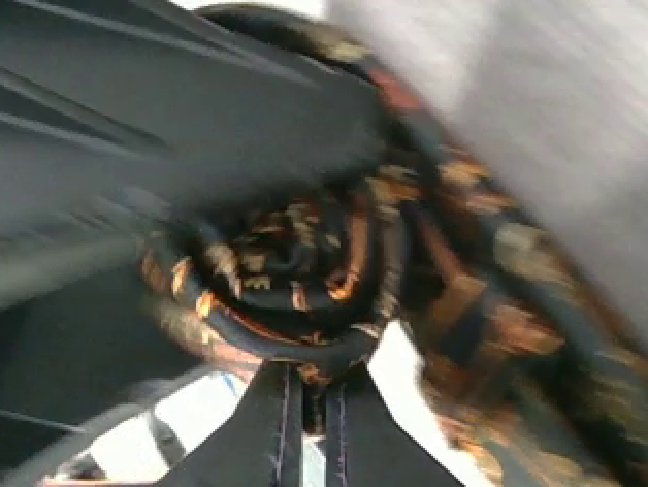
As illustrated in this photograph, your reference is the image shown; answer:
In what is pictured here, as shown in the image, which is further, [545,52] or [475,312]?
[475,312]

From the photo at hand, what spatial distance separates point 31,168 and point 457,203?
2.36 inches

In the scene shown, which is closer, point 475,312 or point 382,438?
point 382,438

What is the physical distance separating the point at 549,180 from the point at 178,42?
0.058 m

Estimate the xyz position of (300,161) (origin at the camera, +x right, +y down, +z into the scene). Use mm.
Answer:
(-3, -11, 114)

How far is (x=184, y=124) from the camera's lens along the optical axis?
11.6 centimetres

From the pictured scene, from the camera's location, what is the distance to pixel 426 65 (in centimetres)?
11.8

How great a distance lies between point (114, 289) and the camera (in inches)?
7.06

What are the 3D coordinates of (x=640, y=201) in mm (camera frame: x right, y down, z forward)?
(37, -5, 95)

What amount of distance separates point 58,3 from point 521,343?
85 mm

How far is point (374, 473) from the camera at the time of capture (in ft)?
0.286

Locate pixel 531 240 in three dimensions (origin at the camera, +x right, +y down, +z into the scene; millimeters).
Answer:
(29, 0, 113)

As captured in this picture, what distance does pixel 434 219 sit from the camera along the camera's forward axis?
0.125m

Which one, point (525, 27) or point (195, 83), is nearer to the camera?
point (525, 27)

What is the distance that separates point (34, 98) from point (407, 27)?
5.4 centimetres

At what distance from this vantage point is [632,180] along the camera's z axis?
9.4 cm

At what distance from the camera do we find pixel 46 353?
0.565 ft

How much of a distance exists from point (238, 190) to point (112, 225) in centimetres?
1.8

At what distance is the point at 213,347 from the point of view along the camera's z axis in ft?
0.417

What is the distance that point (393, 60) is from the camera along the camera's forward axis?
125mm

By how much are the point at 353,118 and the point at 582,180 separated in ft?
0.113
